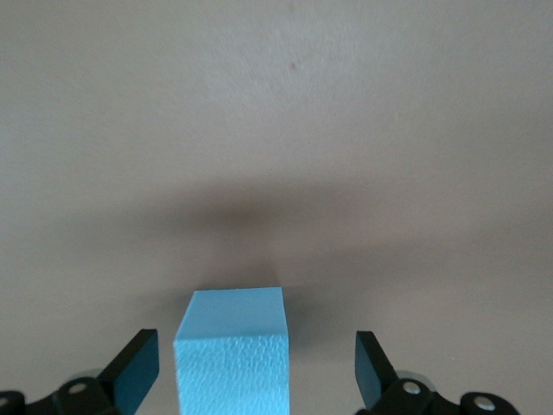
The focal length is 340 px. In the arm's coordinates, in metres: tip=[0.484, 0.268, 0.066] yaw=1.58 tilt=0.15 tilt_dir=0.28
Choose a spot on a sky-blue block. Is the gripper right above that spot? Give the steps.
Sky-blue block: at (231, 341)
Where the gripper would land: (258, 337)
Gap right in the picture ~ -0.012 m
Gap up in the picture ~ 0.007 m
Picture right, in the arm's axes = (cos(yaw), sin(yaw)) = (cos(1.58), sin(1.58)) = (-0.009, 1.000)
Picture up, in the arm's axes = (-sin(yaw), cos(yaw)) = (-1.000, -0.009)
Move = gap right * picture right + gap up * picture up = -0.012 * (-0.009, 1.000) + 0.007 * (-1.000, -0.009) = (-0.007, -0.012) m
Target = tip + move = (0.484, 0.268) + (-0.007, -0.012) = (0.477, 0.256) m
Length of the move = sqrt((-0.007)**2 + (-0.012)**2) = 0.014 m
Lined up (within 0.02 m)? 0.014 < 0.02, so yes
